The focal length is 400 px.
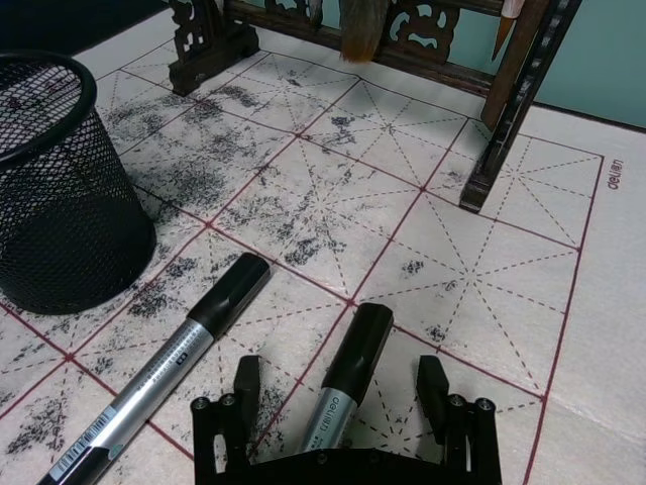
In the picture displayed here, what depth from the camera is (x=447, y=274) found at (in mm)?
223

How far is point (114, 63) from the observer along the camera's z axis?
36.9cm

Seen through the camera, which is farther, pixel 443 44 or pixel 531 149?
pixel 531 149

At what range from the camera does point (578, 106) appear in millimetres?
323

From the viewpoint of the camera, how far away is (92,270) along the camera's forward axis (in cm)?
19.6

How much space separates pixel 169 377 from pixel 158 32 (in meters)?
0.373

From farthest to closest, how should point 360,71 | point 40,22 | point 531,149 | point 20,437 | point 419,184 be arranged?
1. point 40,22
2. point 360,71
3. point 531,149
4. point 419,184
5. point 20,437

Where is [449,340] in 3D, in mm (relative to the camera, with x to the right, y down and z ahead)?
(65, 49, 199)

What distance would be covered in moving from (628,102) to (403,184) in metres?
0.199

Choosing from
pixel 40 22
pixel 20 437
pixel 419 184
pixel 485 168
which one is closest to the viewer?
pixel 20 437

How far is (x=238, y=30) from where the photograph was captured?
352 millimetres

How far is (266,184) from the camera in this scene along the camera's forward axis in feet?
0.875

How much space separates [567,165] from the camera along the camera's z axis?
280mm

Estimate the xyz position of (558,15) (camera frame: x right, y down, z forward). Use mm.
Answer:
(118, -113, 195)

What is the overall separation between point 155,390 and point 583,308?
0.215m

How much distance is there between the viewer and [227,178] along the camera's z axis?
0.891 feet

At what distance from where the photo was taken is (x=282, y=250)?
0.768 feet

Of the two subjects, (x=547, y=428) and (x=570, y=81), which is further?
(x=570, y=81)

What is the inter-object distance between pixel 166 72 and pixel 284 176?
7.17 inches

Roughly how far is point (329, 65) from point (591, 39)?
8.15 inches

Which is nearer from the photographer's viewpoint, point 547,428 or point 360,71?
point 547,428

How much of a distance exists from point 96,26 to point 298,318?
406 mm

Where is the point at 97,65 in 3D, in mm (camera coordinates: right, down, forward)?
(-208, -166, 367)
